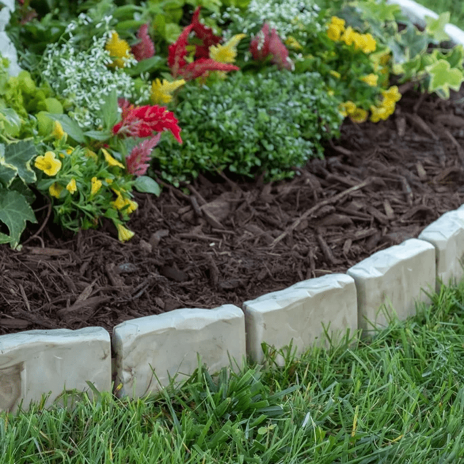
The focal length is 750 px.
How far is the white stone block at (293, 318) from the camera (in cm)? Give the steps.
Edges: (246, 334), (357, 302)
Real size: about 30.3 cm
Apparent size = sqrt((357 - 246)^2 + (334 - 302)^2) = 116 px
Distance from the camera = focal length * real size / apparent size = 750 * 30.3 / 116 = 195.9 cm
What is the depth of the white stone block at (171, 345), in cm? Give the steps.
Edges: (115, 362), (245, 334)
Real size: about 32.2 cm
Apparent size = sqrt((245 - 115)^2 + (362 - 334)^2) = 133 px
Distance from the camera = focal length * real size / apparent size = 750 * 32.2 / 133 = 181.6 cm
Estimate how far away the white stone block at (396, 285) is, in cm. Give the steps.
Edges: (431, 244), (360, 328)
Real size: about 31.3 cm
Apparent size = sqrt((431 - 360)^2 + (328 - 244)^2) = 110 px
Distance from the camera = focal length * real size / apparent size = 750 * 31.3 / 110 = 213.4 cm
